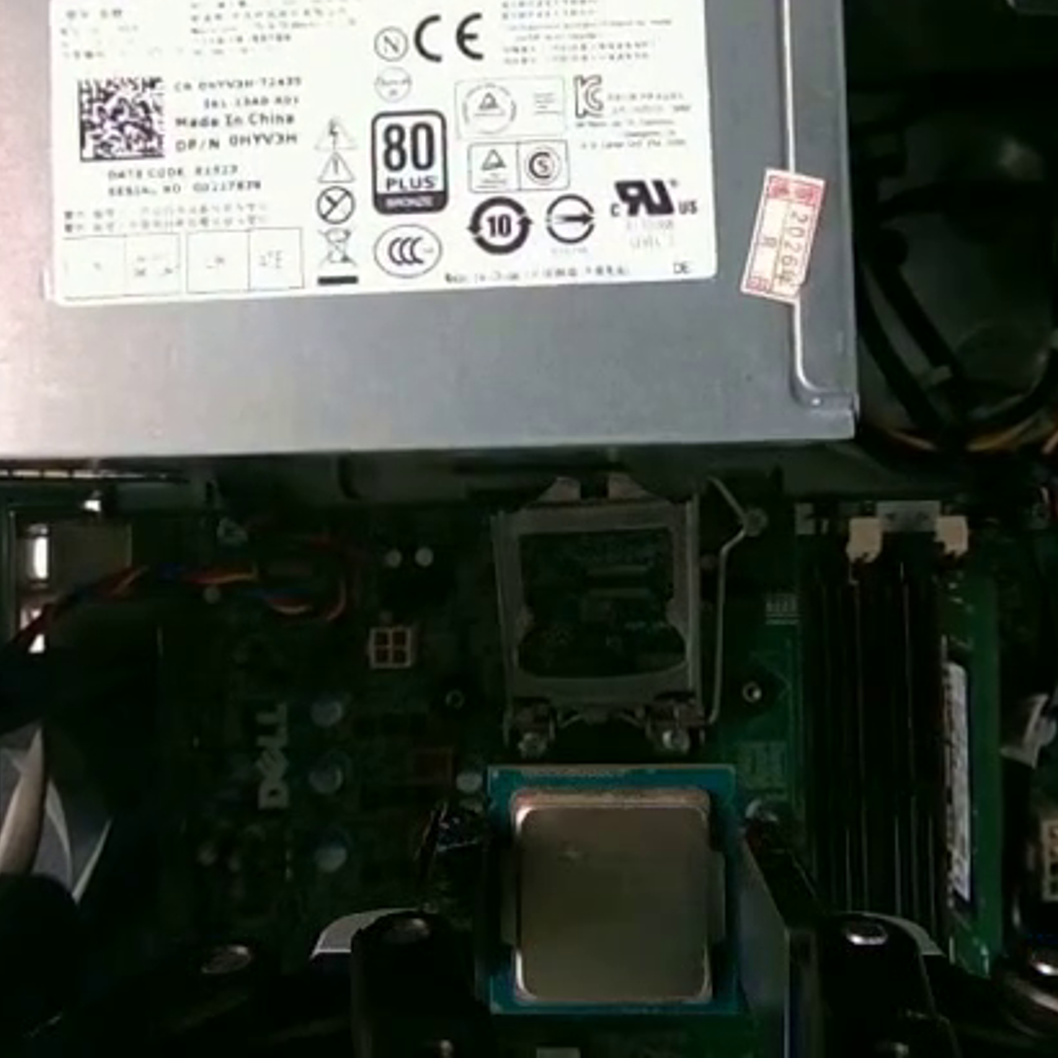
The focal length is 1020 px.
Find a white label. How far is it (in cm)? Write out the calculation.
Location: (380, 130)
Edge pixels: (53, 128), (708, 102)
Size in pixels = sqrt((708 - 53)^2 + (128 - 102)^2) = 656 px
Real size: about 7.8 cm
Distance from the camera = focal length * real size / size in pixels = 1020 * 7.8 / 656 = 12.1 cm
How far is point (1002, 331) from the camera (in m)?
0.27
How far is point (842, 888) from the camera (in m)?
0.25
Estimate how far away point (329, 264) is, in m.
0.12
